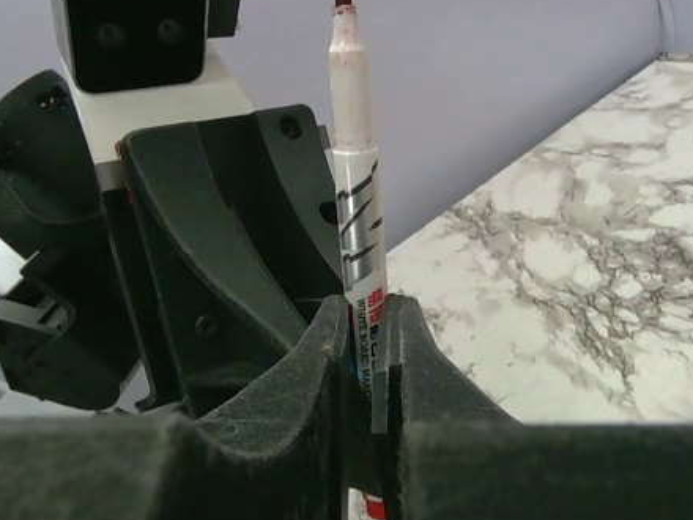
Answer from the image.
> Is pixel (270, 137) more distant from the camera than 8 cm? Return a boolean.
True
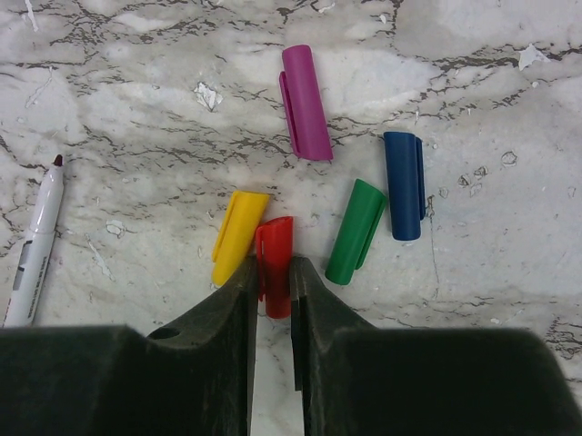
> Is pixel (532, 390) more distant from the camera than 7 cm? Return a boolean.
False
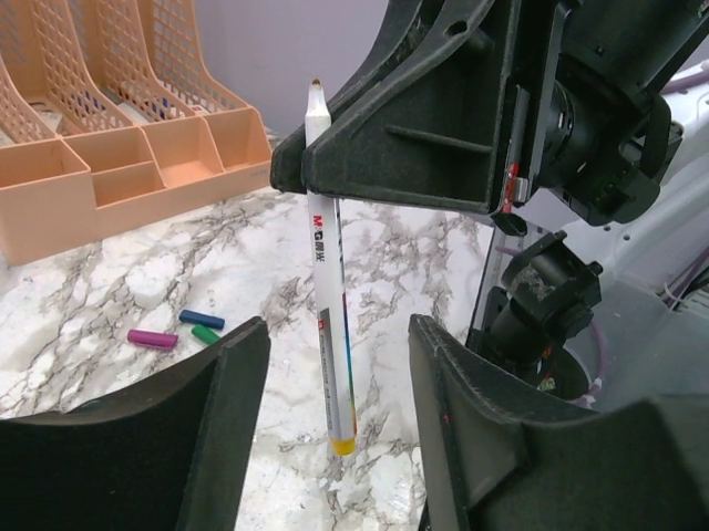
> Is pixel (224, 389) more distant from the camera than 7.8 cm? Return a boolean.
True
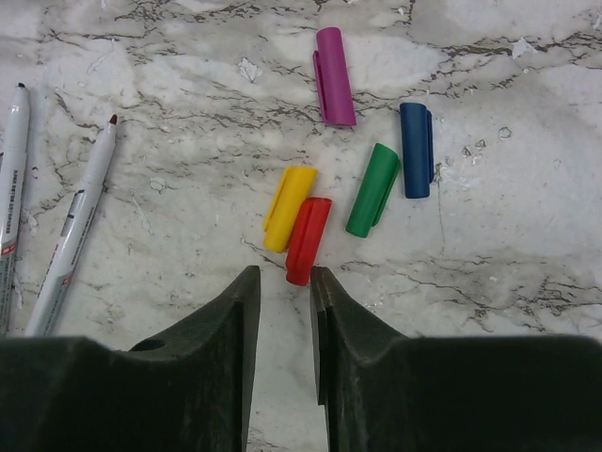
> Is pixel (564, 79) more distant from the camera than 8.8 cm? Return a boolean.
True
